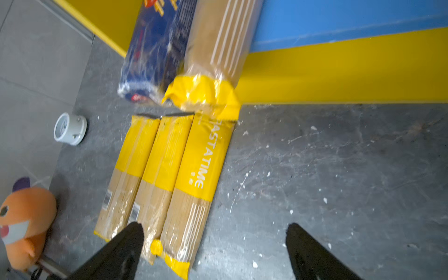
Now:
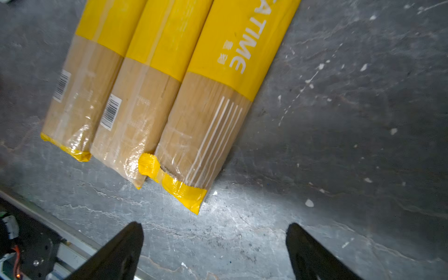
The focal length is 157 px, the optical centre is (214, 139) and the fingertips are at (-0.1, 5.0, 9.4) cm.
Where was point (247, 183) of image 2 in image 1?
[217, 254]
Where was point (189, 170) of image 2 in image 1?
[178, 250]
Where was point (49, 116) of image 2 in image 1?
[99, 219]
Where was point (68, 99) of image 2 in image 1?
[110, 208]
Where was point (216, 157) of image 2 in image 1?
[194, 239]
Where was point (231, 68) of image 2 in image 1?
[195, 187]
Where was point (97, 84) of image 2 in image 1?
[126, 197]
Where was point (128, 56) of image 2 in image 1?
[143, 179]
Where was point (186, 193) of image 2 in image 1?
[178, 266]
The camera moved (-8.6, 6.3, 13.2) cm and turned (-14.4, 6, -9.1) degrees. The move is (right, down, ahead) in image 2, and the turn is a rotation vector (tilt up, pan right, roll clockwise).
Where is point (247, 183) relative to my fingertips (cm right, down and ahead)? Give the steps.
Same point in image 1: (217, 254)
Lens distortion: small
Without the rotation = (217, 254) rotated by (14.4, -6, 9.1) degrees = (188, 201)
Parallax in x = 188 − 247 = -59 px
Pixels from centre = 188 − 214 = -26 px
Depth = (focal length × move right − pixels from centre × move ahead) ÷ parallax = (157 × (-8.6) − (-26) × 13.2) ÷ (-59) = (-1350.2 − (-343.2)) ÷ (-59) = -1007 ÷ (-59) = 17.1 cm
Right of the camera ≈ 3.6 cm
Down from the camera ≈ 4.5 cm
From the fingertips = (right, down, depth) − fingertips = (3.6, 4.5, 17.1) − (-0.1, 5.0, 9.4) = (3.7, -0.5, 7.7) cm
Is that point where the fingertips would close? no
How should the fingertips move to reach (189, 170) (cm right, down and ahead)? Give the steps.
Same point in image 1: (178, 250)
Lens distortion: small
Without the rotation = (178, 250) rotated by (14.4, -6, 9.1) degrees = (153, 194)
Parallax in x = 153 − 189 = -36 px
Pixels from centre = 153 − 214 = -61 px
Depth = (focal length × move right − pixels from centre × move ahead) ÷ parallax = (157 × (-8.6) − (-61) × 13.2) ÷ (-36) = (-1350.2 − (-805.2)) ÷ (-36) = -545 ÷ (-36) = 15.1 cm
Right of the camera ≈ -2.4 cm
Down from the camera ≈ 2.8 cm
From the fingertips = (right, down, depth) − fingertips = (-2.4, 2.8, 15.1) − (-0.1, 5.0, 9.4) = (-2.3, -2.2, 5.7) cm
Is that point where the fingertips would close? no
